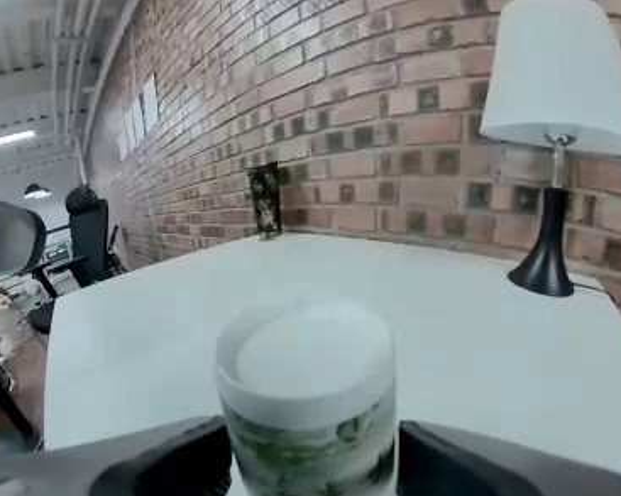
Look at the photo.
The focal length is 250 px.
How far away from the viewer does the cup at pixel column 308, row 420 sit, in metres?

0.054 metres.

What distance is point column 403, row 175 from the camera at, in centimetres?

51.1 centimetres.

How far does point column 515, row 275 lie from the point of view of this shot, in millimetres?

310 millimetres.

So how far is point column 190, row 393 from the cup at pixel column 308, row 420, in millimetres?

159 millimetres.

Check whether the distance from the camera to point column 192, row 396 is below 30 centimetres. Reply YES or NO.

YES.

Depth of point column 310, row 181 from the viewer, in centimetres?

68.0 centimetres.

